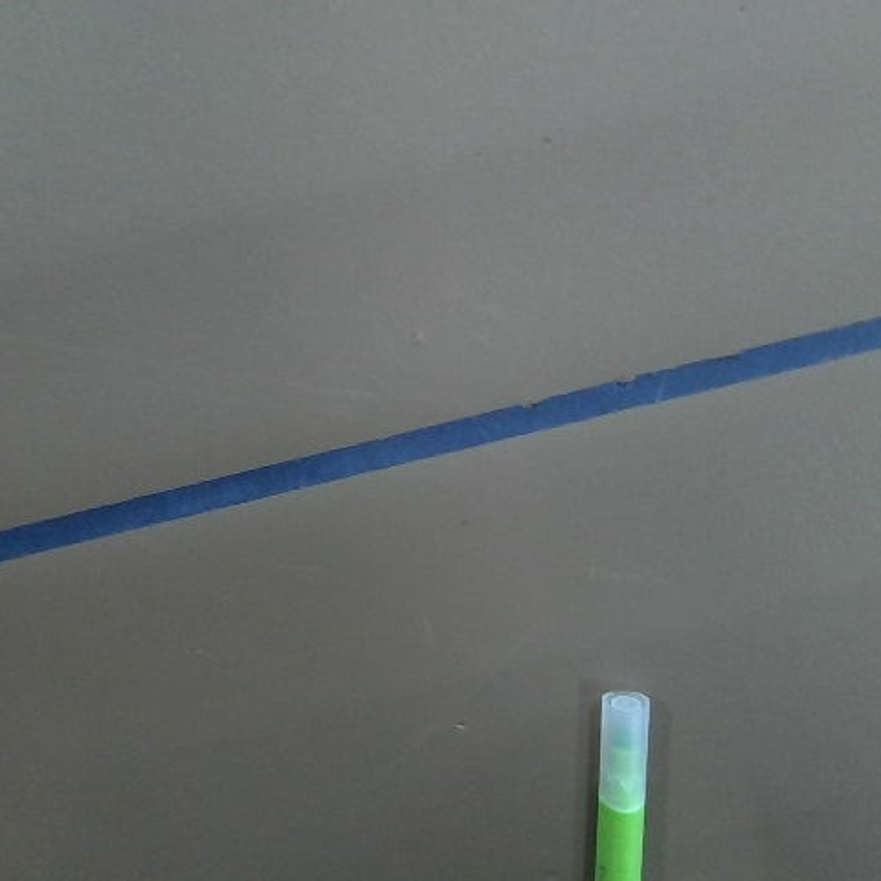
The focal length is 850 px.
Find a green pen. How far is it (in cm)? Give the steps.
Pixel: (624, 707)
Edges: (598, 785), (644, 787)
Size in pixels = sqrt((644 - 598)**2 + (787 - 785)**2) = 46 px
Actual size ~ 1.5 cm
Distance = focal length * actual size / size in pixels = 850 * 1.5 / 46 = 27.7 cm
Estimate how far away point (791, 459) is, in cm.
27.6
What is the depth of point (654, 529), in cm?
27.9
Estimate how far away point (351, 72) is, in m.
0.254
